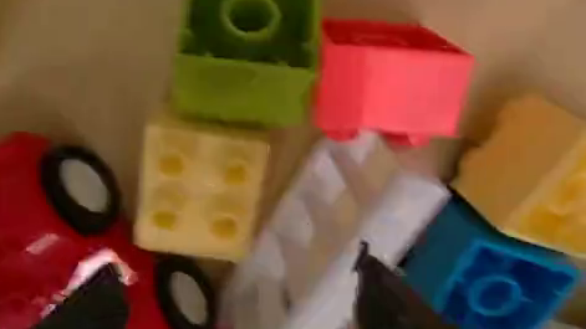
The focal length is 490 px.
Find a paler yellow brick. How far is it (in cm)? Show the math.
Pixel: (203, 186)
Opposite edges: (139, 179), (261, 198)
Size in the image = sqrt((261 - 139)^2 + (198 - 179)^2) = 123 px
Real size ≈ 3.4 cm
Depth = focal length * real size / size in the image = 490 * 3.4 / 123 = 13.5 cm
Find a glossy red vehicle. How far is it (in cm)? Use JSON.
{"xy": [103, 255], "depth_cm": 13.4}
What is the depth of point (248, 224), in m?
0.133
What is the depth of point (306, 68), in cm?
10.8
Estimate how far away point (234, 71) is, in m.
0.110
